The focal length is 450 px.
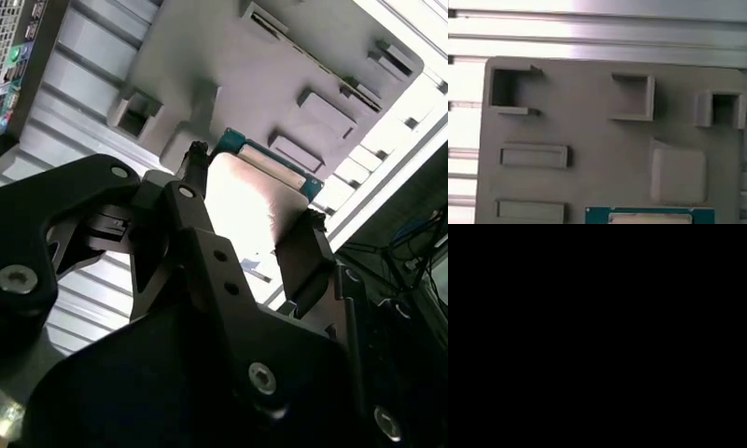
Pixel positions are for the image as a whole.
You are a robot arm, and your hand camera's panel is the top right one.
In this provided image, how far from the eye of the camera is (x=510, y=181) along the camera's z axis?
1.234 ft

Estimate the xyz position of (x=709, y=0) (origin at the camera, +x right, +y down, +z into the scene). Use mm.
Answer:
(96, -96, 376)

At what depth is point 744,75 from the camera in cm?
37.3

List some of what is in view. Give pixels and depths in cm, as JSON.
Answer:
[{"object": "grey plastic fixture", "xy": [602, 130], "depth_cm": 37.4}]

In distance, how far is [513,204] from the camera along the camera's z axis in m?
0.367

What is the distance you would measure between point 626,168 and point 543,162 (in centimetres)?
6.8

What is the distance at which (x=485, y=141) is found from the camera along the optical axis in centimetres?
37.9

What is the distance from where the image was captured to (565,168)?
0.375m

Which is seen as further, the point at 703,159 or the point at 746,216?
the point at 746,216

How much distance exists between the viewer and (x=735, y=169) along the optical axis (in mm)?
368

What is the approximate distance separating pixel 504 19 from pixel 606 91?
0.108m

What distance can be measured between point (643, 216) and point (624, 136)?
211mm

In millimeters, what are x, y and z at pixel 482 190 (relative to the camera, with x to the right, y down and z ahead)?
(-95, 65, 378)

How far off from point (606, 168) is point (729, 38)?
151 mm

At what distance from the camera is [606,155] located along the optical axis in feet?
1.224

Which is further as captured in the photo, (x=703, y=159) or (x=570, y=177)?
(x=570, y=177)

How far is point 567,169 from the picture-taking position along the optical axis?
1.230 feet
